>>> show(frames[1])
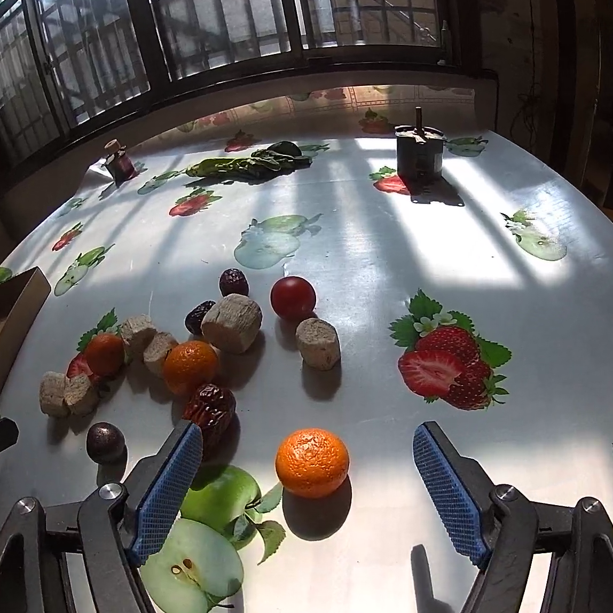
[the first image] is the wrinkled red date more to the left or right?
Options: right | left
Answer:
left
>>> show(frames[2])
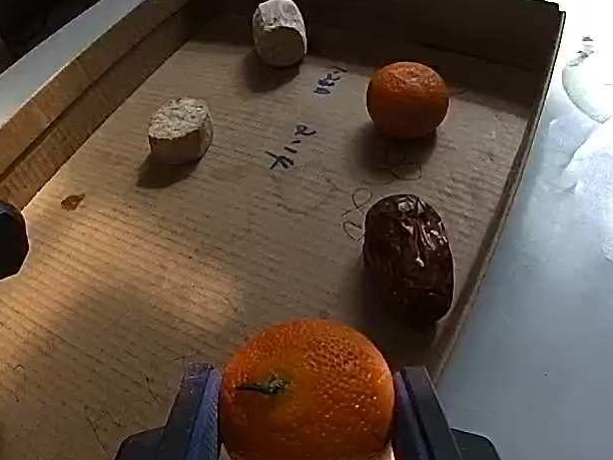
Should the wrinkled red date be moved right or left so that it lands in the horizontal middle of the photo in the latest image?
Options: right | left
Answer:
left
